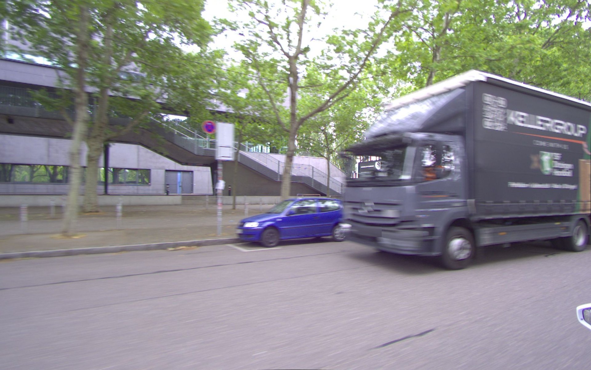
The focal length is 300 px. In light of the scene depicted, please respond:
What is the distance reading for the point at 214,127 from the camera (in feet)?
40.4

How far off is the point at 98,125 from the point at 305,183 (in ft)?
61.1

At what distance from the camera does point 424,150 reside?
7570mm

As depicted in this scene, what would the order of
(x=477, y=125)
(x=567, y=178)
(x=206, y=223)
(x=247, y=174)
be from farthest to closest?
(x=247, y=174), (x=206, y=223), (x=567, y=178), (x=477, y=125)

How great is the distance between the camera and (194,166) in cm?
3551

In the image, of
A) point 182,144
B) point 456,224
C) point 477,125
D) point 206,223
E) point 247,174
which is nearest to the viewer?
point 456,224

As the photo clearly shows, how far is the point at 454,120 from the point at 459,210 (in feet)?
5.77

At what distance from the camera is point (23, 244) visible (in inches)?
307

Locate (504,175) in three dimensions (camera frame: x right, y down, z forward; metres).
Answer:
(4.38, -0.24, 6.42)

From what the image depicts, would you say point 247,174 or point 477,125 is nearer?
point 477,125

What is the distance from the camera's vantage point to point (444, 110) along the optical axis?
618 cm

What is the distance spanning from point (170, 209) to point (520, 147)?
16.8m

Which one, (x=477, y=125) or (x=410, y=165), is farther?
(x=410, y=165)

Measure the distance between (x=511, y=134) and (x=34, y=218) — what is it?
1710 cm

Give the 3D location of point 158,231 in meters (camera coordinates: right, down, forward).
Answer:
(-4.82, 1.45, 10.45)

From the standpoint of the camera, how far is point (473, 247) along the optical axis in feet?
20.3

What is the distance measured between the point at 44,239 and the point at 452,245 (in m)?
10.4

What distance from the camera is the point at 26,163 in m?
28.1

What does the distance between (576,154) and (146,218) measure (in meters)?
15.1

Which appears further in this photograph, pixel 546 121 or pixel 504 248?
pixel 504 248

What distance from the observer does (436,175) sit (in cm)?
580

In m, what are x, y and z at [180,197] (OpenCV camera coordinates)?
(-9.32, 0.79, 24.12)

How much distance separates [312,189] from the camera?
30.8 metres
